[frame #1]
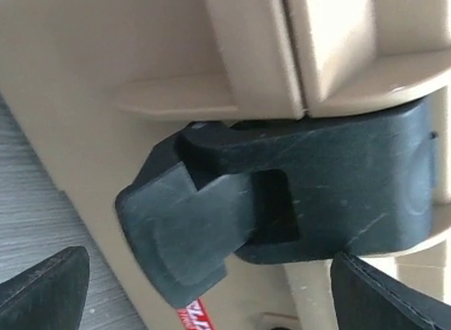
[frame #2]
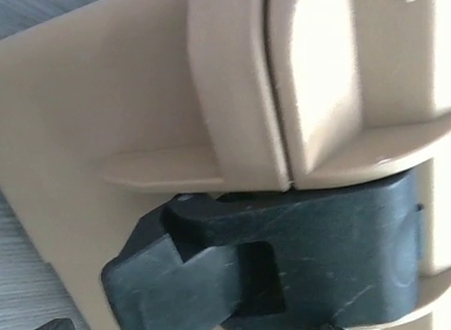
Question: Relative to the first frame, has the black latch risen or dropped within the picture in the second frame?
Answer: dropped

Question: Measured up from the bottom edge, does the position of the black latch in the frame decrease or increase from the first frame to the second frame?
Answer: decrease

